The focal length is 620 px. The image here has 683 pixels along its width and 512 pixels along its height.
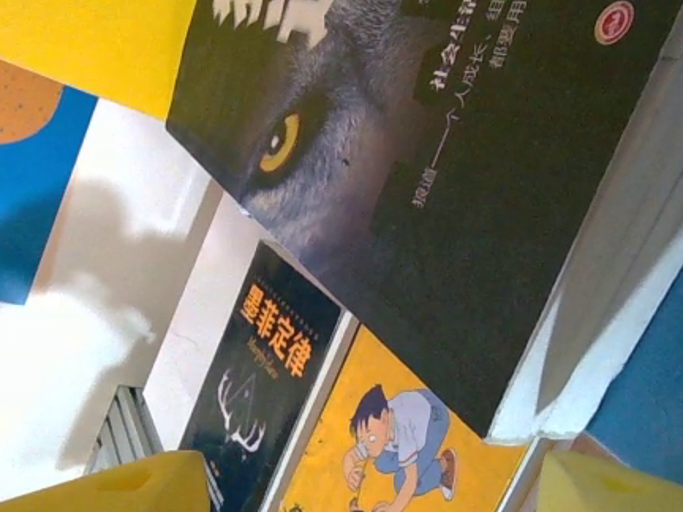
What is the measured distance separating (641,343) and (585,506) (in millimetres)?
40

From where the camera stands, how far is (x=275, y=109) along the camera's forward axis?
0.576 ft

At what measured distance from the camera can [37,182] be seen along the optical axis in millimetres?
605

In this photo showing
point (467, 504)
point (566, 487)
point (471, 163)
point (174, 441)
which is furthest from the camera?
point (174, 441)

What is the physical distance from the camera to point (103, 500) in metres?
0.075

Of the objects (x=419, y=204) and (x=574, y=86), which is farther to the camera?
(x=419, y=204)

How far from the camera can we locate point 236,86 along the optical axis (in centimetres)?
20.2

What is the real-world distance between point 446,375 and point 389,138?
5.1cm

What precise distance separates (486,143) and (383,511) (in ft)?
0.872

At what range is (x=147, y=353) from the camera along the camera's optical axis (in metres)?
0.732

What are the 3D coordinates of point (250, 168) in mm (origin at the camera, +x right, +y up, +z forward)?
(-26, 26, 183)

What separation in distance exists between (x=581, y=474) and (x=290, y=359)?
0.351m

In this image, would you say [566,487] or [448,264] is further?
[448,264]

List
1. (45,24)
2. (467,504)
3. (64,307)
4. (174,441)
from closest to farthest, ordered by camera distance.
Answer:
(45,24), (467,504), (174,441), (64,307)

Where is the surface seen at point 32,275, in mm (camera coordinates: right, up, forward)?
(-312, -20, 637)

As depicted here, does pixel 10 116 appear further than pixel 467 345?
Yes

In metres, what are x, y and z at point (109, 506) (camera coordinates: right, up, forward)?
(-0.027, -0.030, 0.074)

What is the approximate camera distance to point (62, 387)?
2.291 ft

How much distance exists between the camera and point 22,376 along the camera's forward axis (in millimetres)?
672

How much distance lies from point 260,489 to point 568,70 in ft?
1.251

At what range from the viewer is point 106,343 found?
70.3 cm

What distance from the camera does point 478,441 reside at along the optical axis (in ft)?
0.922

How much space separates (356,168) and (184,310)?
523 millimetres
